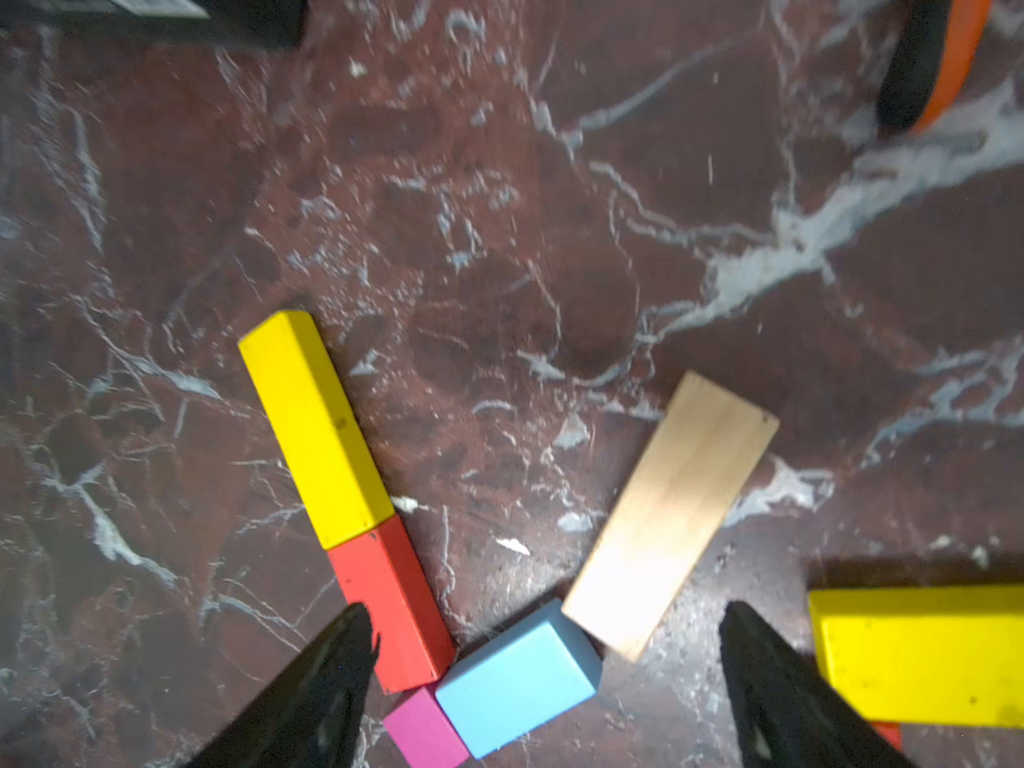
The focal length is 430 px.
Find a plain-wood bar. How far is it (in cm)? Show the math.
Location: (671, 512)
Opposite edges: (598, 639), (735, 394)
Span in the image = √((735 - 598)² + (639 - 394)²) = 281 px
True span ≈ 8.9 cm
Distance = focal length × true span / span in the image = 430 × 8.9 / 281 = 13.6 cm
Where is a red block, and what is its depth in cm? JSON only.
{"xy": [391, 605], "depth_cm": 17.2}
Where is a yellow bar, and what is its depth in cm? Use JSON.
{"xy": [313, 425], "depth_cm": 17.6}
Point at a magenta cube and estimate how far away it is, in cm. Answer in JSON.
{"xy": [424, 731], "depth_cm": 17.2}
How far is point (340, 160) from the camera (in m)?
0.18
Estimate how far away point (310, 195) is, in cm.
18.6
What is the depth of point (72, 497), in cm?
25.3
